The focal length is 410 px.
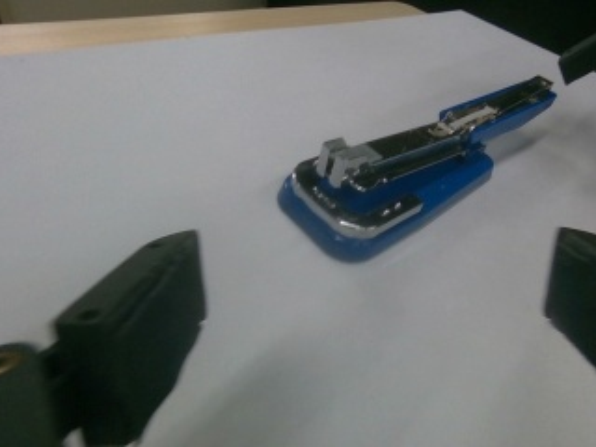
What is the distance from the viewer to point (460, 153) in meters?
0.222

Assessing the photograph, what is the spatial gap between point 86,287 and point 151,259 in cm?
8.9

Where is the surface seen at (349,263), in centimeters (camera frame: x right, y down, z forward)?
(2.3, 1.8, 17.9)

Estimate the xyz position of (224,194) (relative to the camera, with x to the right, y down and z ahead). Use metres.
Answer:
(-0.035, -0.014, 0.200)

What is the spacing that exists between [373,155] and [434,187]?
0.154ft

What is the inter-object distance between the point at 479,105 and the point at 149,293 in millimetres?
230

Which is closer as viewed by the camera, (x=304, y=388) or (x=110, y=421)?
(x=110, y=421)

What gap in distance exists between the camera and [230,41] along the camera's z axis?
1.083 feet

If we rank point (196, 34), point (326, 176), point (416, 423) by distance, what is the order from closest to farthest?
point (416, 423) < point (326, 176) < point (196, 34)

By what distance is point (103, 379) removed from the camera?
0.064 m

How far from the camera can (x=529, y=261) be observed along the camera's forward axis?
0.195 m

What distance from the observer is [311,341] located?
0.149 meters

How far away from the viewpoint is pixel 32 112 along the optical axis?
0.740 feet

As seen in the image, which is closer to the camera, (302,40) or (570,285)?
(570,285)

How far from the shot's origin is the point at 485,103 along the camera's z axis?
24.1 centimetres

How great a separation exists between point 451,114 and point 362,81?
109mm

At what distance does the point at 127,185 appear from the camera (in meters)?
0.196

